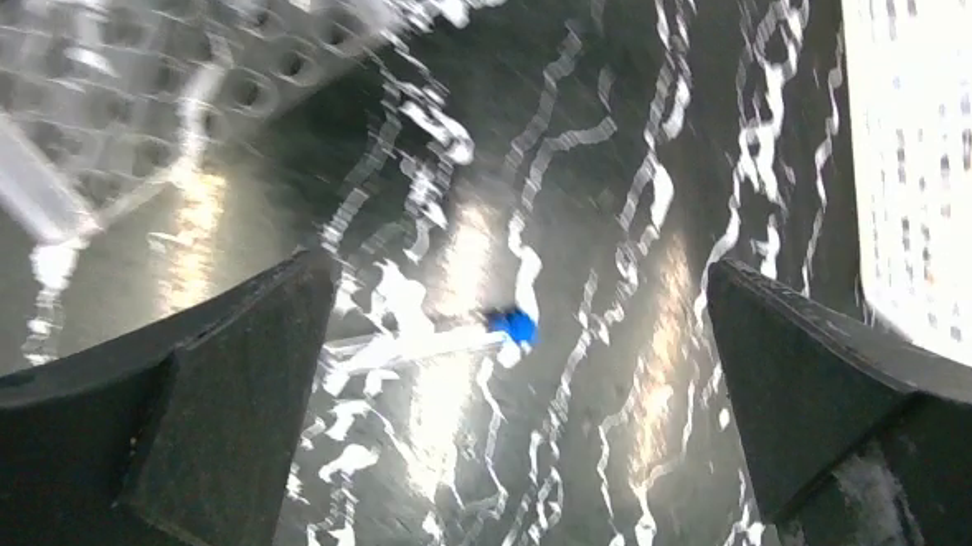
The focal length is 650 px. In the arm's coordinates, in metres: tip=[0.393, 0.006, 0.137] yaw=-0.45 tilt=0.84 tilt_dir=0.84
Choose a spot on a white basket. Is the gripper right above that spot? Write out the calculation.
White basket: at (924, 33)
Spot straight below the gripper: (434, 213)
Offset right in the image ~ 0.200 m
Offset up in the image ~ 0.080 m
Image right, in the arm's axes = (cos(yaw), sin(yaw)) = (cos(-0.45), sin(-0.45)) = (0.900, -0.435)
Image up, in the arm's axes = (-sin(yaw), cos(yaw)) = (0.435, 0.900)
Move = offset right * image right + offset up * image up = 0.200 * (0.900, -0.435) + 0.080 * (0.435, 0.900) = (0.215, -0.015) m
Target = tip + move = (0.393, 0.006) + (0.215, -0.015) = (0.608, -0.009) m
Distance to move = sqrt(0.215**2 + (-0.015)**2) = 0.216 m
Lined up (within 0.02 m)? 0.216 >= 0.02, so no
